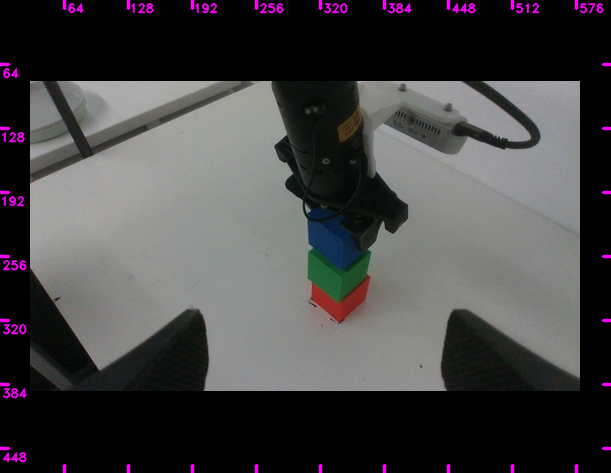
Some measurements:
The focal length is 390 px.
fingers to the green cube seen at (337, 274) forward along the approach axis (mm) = 269
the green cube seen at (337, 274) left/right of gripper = right
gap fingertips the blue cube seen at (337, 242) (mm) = 250
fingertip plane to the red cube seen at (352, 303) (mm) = 315
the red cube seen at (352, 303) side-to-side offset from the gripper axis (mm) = 52 to the right
